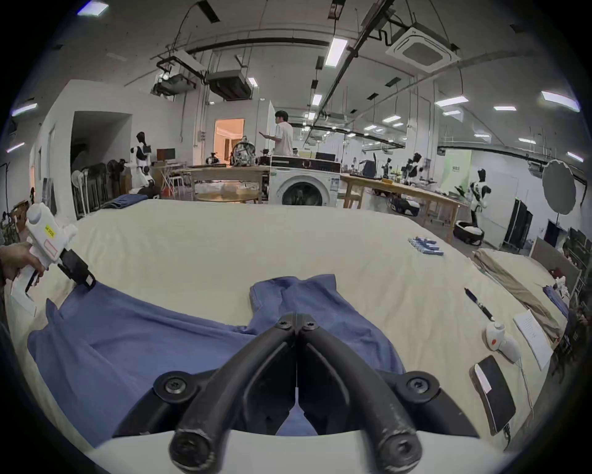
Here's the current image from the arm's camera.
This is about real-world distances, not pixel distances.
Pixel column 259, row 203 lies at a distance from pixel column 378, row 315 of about 1.64m.
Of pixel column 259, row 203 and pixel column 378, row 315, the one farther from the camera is pixel column 259, row 203.
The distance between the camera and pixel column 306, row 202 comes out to 1.53m.
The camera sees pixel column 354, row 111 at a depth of 7.11m.
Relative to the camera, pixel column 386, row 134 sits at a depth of 6.73m.
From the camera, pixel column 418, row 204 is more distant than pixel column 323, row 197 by 2.19m.
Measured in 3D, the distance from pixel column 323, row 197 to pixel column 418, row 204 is 3.61m.
